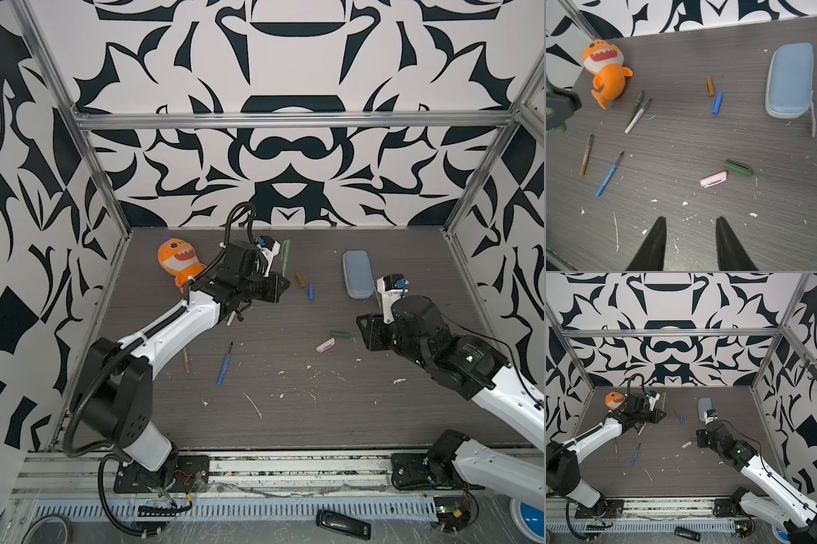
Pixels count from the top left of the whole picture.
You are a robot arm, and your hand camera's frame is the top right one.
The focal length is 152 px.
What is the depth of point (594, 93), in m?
0.468
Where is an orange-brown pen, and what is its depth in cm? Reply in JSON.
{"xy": [586, 154], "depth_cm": 45.4}
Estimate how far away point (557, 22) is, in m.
0.603
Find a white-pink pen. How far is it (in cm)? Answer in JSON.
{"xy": [638, 116], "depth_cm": 44.9}
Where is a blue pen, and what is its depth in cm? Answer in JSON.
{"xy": [610, 174], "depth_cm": 40.3}
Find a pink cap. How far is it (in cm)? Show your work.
Pixel: (713, 179)
Opposite edges: (700, 185), (727, 175)
Size in the image = √((727 − 700)² + (185 − 175)²) = 29 px
Physical size ≈ 5.9 cm
Depth = focal length × physical size / size in the image = 152 × 5.9 / 29 = 30.9 cm
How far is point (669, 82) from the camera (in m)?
0.475
